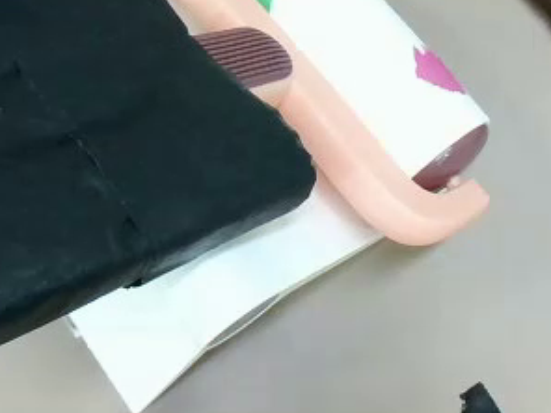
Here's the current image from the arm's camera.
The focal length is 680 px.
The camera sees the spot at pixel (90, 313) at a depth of 23.3 centimetres.
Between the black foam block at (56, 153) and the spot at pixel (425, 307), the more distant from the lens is the spot at pixel (425, 307).
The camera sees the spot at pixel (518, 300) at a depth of 23.4 centimetres.
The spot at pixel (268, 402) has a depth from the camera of 23.6 centimetres.
